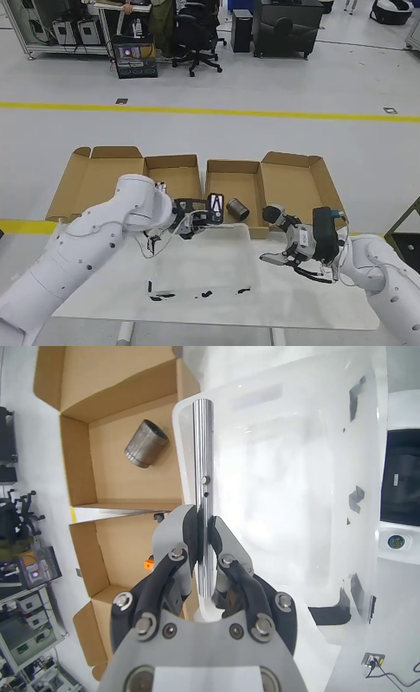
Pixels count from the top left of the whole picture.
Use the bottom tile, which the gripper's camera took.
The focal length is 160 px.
[request] How far apart, point to point, are the polished steel rod at x=203, y=471 and the dark metal sleeve at x=146, y=443 (cm)?
[reply] 20.2 centimeters
[request] I need to know which is nearer the camera, the dark metal sleeve at x=146, y=443 or the polished steel rod at x=203, y=471.
[reply] The polished steel rod
[request] The dark metal sleeve at x=146, y=443: how long (cm)?
[reply] 8.3 centimeters
